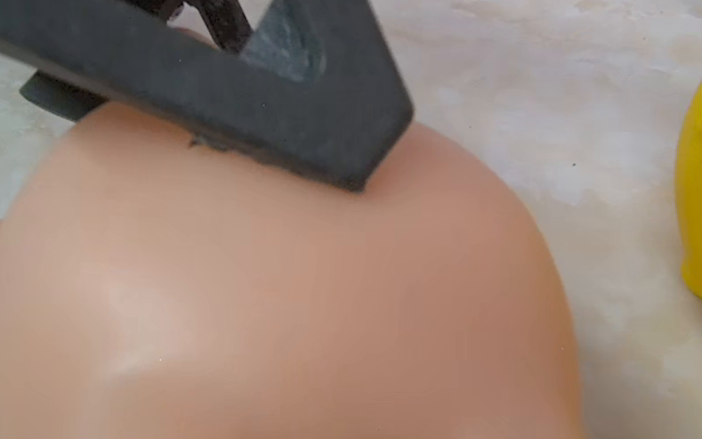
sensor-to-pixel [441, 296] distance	86 millimeters.
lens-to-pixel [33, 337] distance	80 millimeters.
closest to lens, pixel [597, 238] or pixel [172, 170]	Pixel [172, 170].
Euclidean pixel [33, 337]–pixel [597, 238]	203 millimeters.
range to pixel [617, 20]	363 millimeters.
